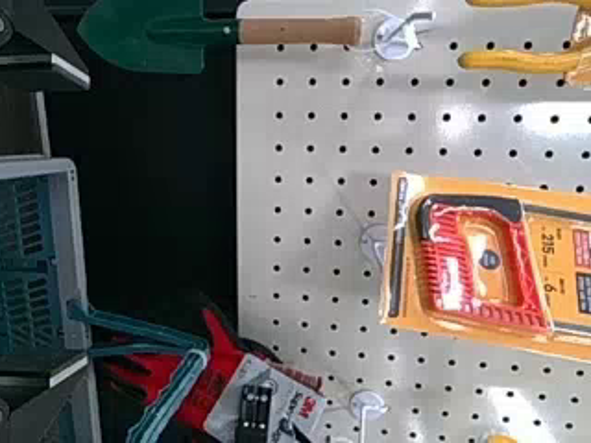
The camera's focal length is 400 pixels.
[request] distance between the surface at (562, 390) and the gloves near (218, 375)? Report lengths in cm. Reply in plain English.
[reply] The vector from the surface at (562, 390) to the gloves near (218, 375) has a length of 33.0 cm.
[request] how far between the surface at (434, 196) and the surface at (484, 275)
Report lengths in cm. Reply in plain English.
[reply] In the real scene, the surface at (434, 196) and the surface at (484, 275) are separated by 6.4 cm, point to point.
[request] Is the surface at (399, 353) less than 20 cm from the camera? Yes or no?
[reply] No.
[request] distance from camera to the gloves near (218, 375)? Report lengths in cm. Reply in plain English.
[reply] Relative to the camera, the gloves near (218, 375) sit at a depth of 38.9 cm.
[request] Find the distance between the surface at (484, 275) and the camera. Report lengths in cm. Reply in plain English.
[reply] The scene depth at the surface at (484, 275) is 28.3 cm.
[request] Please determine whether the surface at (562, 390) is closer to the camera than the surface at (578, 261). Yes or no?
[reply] No.
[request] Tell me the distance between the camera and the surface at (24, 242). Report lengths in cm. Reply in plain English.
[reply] Judging by eye, the surface at (24, 242) is 32.7 cm from the camera.
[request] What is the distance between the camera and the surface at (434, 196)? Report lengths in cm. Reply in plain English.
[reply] Looking through the camera, the surface at (434, 196) is about 29.3 cm away.
